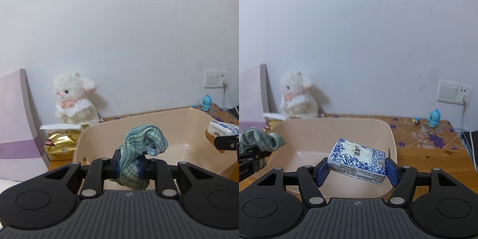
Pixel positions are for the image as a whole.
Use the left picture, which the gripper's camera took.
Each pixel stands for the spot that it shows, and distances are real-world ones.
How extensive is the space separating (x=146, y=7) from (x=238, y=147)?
0.538 m

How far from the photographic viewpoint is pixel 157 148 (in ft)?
0.391

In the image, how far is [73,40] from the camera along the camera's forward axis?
1.412 feet

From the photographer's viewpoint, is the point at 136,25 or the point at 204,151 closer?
the point at 204,151

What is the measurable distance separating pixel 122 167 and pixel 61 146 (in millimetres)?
307

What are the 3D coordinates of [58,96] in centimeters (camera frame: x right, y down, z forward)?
(-20.3, -7.7, 42.1)

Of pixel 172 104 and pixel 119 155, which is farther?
pixel 172 104

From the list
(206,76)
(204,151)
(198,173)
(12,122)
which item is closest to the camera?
(198,173)

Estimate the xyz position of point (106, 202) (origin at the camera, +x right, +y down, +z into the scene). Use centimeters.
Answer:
(-0.6, 3.7, 5.4)

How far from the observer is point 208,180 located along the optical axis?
6.0 centimetres

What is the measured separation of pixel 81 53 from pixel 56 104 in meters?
0.207

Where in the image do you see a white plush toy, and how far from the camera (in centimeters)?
(74, 99), 42.9 centimeters

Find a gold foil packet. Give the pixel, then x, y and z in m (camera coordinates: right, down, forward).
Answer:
(61, 145), at (-0.169, 0.074, 0.369)

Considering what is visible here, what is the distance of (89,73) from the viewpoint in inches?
19.64

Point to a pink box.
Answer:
[10, 125]

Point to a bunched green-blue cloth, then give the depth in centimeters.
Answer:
[142, 141], 11.7 centimeters

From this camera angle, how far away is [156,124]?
33.2 cm

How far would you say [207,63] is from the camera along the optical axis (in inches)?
19.60

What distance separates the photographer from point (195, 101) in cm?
58.9

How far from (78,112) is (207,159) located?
39.2 centimetres

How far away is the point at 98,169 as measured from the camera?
0.283 ft
